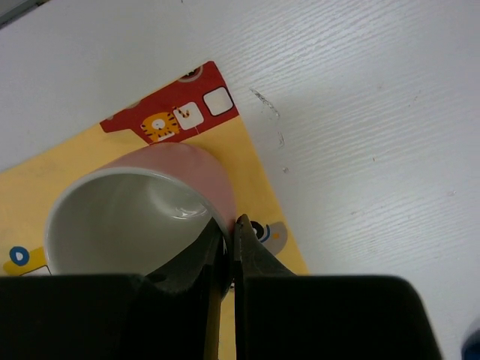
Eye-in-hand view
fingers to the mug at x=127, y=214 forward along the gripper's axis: 22 millimeters
